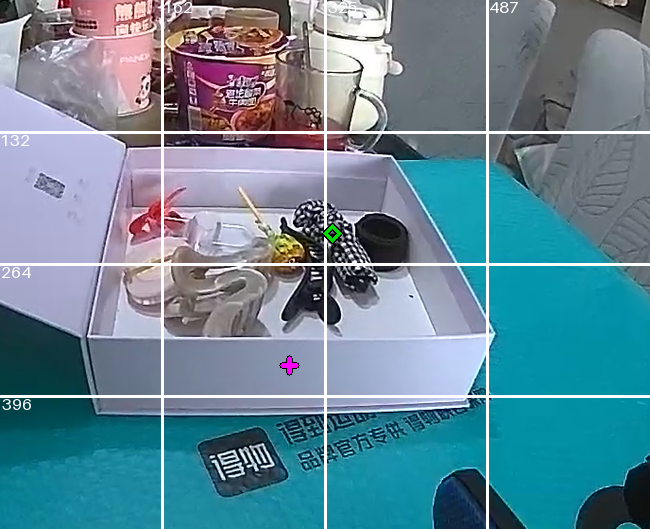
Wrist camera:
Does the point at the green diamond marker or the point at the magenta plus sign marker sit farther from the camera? the point at the green diamond marker
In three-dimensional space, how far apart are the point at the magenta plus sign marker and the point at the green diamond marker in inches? 6.0 inches
